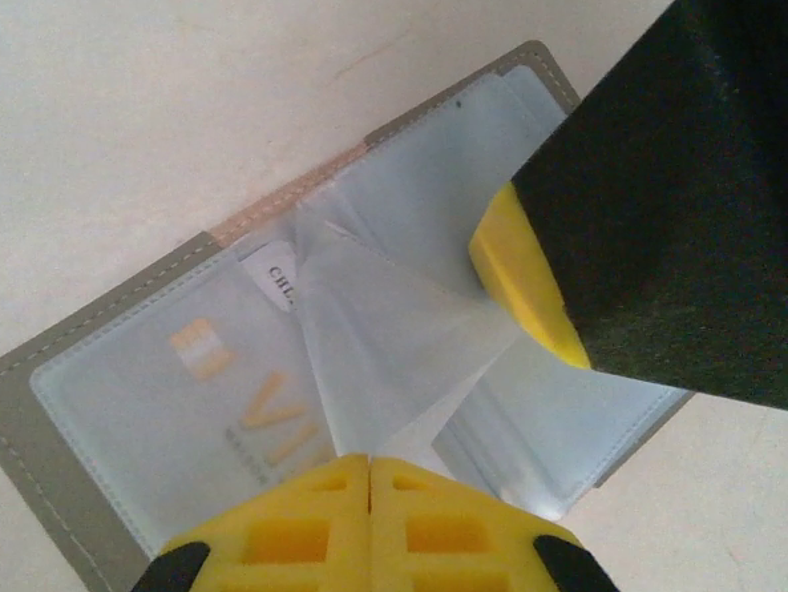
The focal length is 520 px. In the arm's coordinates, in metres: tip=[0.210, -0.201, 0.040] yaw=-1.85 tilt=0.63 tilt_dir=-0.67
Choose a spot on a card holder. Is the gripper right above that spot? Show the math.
Card holder: pixel (4, 411)
Spot straight below the gripper: (346, 460)
Gap right in the picture ~ -0.069 m
Gap up in the picture ~ 0.012 m
Picture right, in the arm's axes = (cos(yaw), sin(yaw)) = (cos(-1.85), sin(-1.85)) = (-0.276, -0.961)
Picture up, in the arm's axes = (-sin(yaw), cos(yaw)) = (0.961, -0.276)
Move = gap right * picture right + gap up * picture up = -0.069 * (-0.276, -0.961) + 0.012 * (0.961, -0.276) = (0.031, 0.063) m
Goal = tip + move = (0.210, -0.201) + (0.031, 0.063) = (0.241, -0.138) m
Distance to move = sqrt(0.031**2 + 0.063**2) = 0.070 m
Lined up (within 0.02 m)? 0.070 >= 0.02, so no
